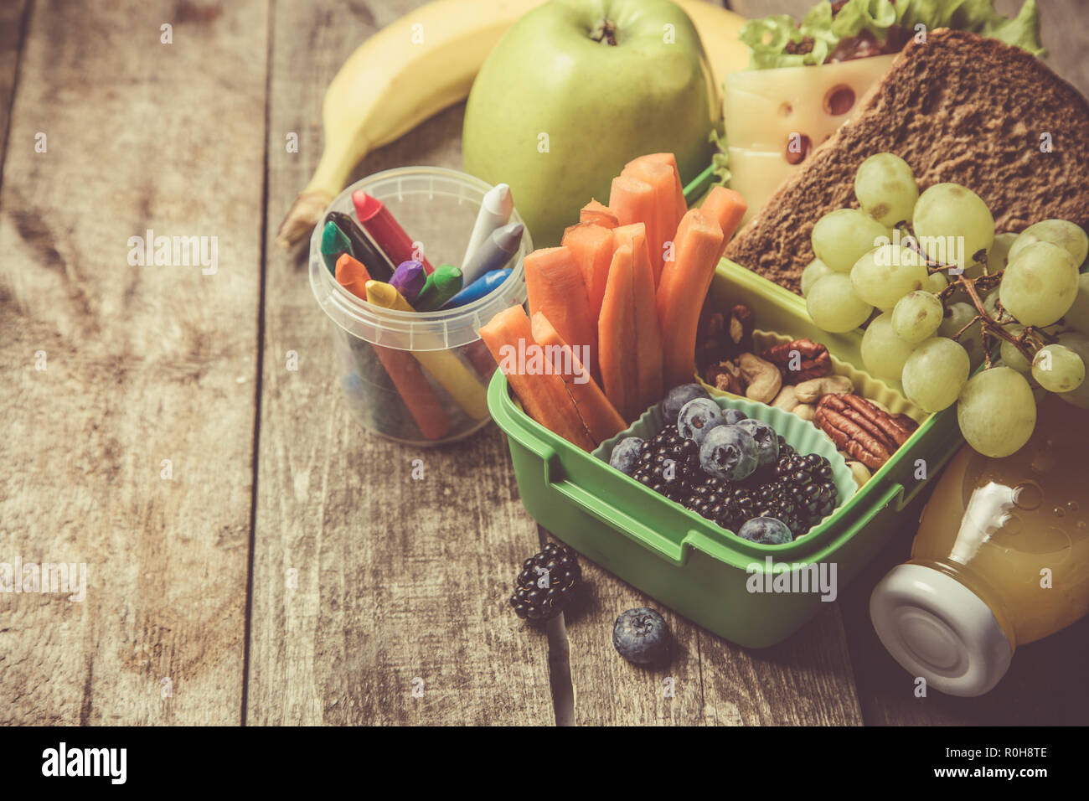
### The green silicone baking cup at 762,414 — depth?
I'd estimate 44.6cm.

### Depth to the surface at 116,98, please.
It's 56.4cm away.

### Report the point-to-point distance between the crayon at 395,362 and the green silicone baking cup at 762,414.
approx 12.1cm

### Find the depth of the carrot stick at 643,318.
I'd say 43.3cm.

### What's the depth to the surface at 262,297?
Its depth is about 51.5cm.

### Less than 20cm from the camera: is that where the crayon at 395,362 is?
No

### Where along the depth axis is the clear plastic container at 416,334, counting from the camera?
That's 44.3cm.

### Guess how far the green plastic lunch box is from the lens.
Roughly 40.3cm from the viewpoint.

